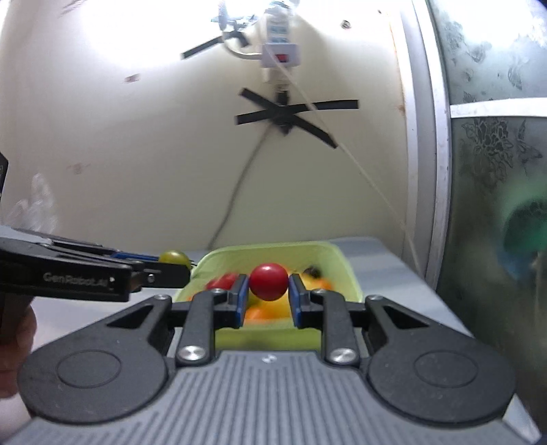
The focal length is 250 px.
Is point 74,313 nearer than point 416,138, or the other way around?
point 74,313

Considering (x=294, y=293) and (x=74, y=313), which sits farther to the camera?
(x=74, y=313)

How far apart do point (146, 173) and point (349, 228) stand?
445 millimetres

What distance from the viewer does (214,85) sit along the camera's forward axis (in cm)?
44.3

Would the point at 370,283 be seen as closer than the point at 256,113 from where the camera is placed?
Yes

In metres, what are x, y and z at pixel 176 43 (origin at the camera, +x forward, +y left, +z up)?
(0.417, 0.190, 0.368)

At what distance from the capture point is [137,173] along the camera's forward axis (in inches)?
19.58

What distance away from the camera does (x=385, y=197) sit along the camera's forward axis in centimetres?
48.8

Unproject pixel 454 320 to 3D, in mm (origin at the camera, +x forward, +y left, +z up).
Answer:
(207, -206, -111)

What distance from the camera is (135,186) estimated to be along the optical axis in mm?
506

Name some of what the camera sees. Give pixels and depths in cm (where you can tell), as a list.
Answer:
- green tomato [174, 257]
- red tomato [268, 281]: 13.8 cm

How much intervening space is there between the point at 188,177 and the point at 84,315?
0.330m

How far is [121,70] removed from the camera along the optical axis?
0.432 meters

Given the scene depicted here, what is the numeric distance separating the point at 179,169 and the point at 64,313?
35.1cm

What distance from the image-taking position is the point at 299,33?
404 millimetres

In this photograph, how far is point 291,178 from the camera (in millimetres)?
487

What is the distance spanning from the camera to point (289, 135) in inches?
18.29

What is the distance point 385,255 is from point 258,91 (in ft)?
1.247
